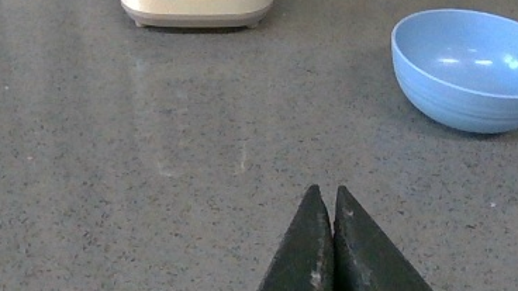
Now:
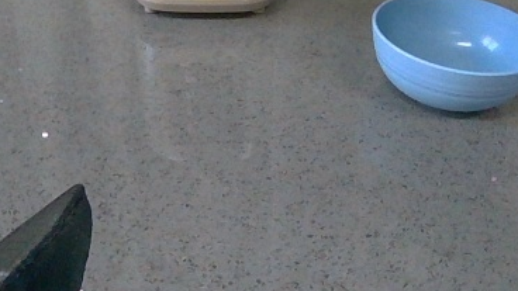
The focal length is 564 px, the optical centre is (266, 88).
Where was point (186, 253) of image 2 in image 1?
[174, 287]
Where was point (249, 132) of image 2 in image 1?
[241, 155]
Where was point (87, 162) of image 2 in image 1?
[73, 187]
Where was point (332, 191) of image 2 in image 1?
hidden
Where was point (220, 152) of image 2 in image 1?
[211, 177]
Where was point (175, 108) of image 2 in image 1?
[165, 129]
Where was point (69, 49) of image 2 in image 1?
[57, 66]
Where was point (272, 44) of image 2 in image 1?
[266, 60]
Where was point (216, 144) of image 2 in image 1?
[206, 167]
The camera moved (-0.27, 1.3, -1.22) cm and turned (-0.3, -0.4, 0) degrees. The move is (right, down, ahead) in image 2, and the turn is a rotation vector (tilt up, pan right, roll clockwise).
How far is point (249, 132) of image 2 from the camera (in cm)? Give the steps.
Same point in image 1: (241, 155)
Lens distortion: small
Without the rotation = (241, 155) rotated by (0.3, 0.4, 0) degrees = (245, 152)
Shift in y = 152 - 132 = 20 px
Pixels from centre = 152 - 88 = 64 px
Depth = (focal length * move down - pixels from centre * move ahead) / shift = (564 * 1.3 - 64 * (-1.22)) / 20 = (733.2 - (-78.08)) / 20 = 811.28 / 20 = 40.6 cm
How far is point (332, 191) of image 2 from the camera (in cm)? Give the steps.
Same point in image 1: hidden, so can't triangulate
Estimated depth ≈ 36.0 cm
